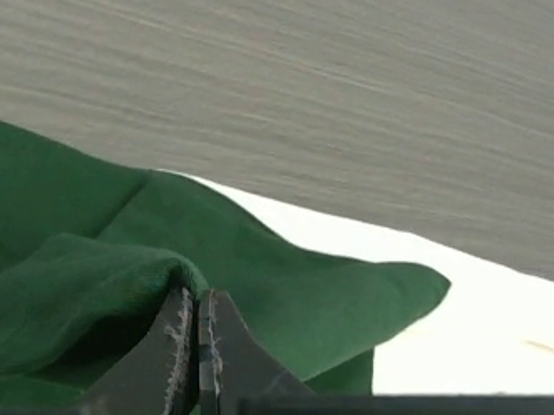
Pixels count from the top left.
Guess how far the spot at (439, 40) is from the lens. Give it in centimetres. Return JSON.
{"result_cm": 55.8}
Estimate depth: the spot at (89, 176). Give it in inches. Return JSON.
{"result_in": 12.7}
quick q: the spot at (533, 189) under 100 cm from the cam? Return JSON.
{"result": true}
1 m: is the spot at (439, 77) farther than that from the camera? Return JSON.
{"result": false}
